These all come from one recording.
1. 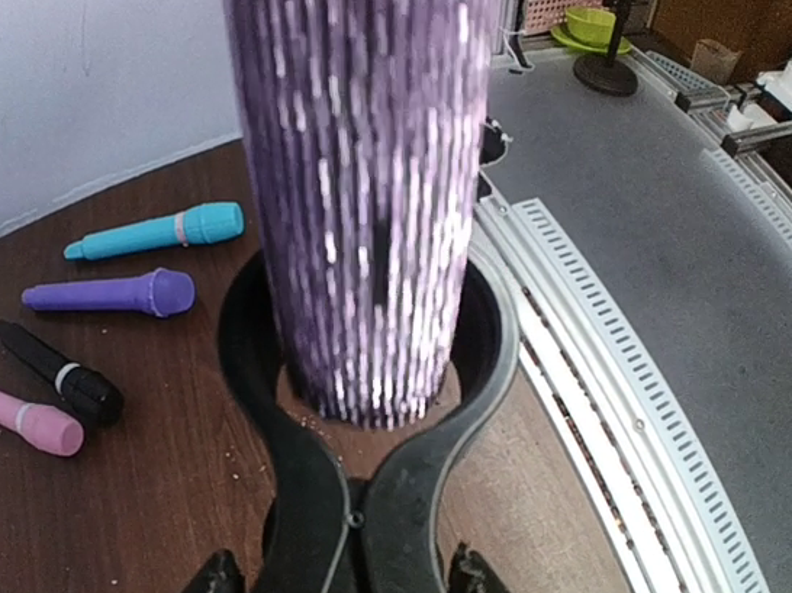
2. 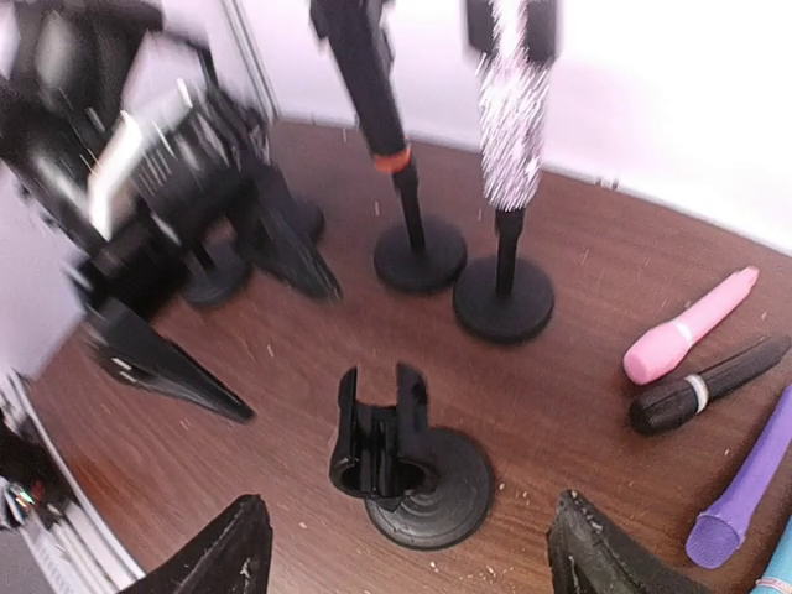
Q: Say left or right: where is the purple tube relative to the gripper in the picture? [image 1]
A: Left.
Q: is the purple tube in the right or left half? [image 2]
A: Right.
